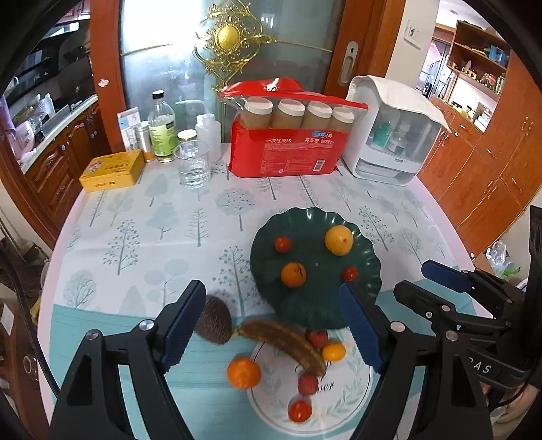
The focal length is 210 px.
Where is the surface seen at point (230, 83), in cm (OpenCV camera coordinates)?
(-11.0, -41.3, 47.6)

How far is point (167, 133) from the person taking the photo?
1.453ft

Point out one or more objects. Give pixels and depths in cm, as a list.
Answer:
- large yellow-orange fruit (338, 240): 35.6 cm
- white leaf-printed plate (352, 399): 22.6 cm
- brown spiky fruit (213, 320): 24.2 cm
- browned banana (285, 341): 25.5 cm
- dark green scalloped plate (305, 220): 41.4 cm
- small orange (333, 352): 25.4 cm

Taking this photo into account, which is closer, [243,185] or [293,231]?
[293,231]

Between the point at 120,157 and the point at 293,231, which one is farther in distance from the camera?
the point at 120,157

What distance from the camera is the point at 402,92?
35.4 cm

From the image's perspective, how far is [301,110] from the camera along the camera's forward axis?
36.9 cm

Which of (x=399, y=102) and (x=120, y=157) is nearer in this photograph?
(x=399, y=102)

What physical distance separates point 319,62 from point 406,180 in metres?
0.460

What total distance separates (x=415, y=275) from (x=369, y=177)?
1.048 feet

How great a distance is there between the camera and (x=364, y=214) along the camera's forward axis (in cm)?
47.4

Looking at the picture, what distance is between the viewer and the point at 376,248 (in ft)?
1.359

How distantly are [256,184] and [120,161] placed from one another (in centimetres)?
37.4

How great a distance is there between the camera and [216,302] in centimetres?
25.8

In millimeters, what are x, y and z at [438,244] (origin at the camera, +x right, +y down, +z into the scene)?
(478, 42, 448)

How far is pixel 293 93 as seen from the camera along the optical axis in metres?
0.353

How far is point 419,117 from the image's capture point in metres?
0.387

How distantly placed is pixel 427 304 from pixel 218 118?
650 millimetres
